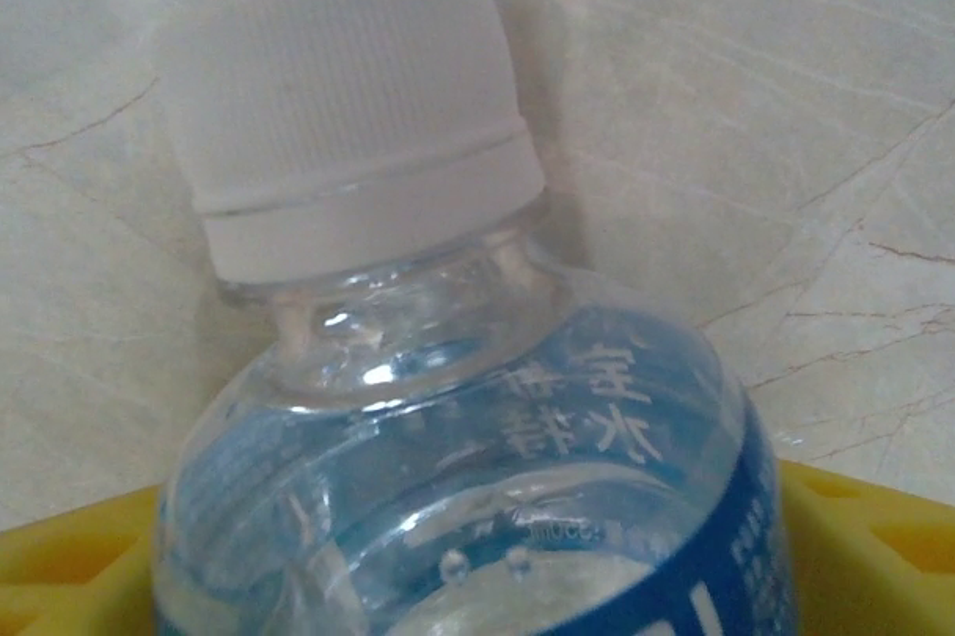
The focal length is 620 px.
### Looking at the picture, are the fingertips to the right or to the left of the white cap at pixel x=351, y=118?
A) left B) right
B

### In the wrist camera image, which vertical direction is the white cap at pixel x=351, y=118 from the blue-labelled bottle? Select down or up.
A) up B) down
A

